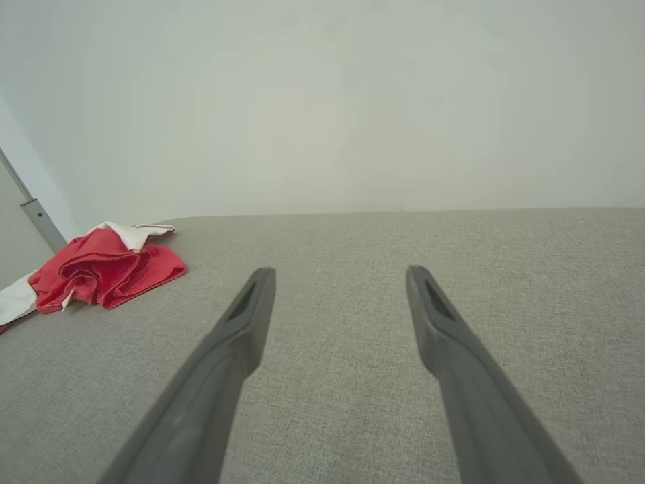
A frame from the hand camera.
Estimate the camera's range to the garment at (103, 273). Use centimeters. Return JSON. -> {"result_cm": 37.5}
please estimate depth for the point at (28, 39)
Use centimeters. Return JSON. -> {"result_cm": 76.8}
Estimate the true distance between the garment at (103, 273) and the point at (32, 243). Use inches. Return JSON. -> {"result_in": 33.0}
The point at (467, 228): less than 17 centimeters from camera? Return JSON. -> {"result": false}
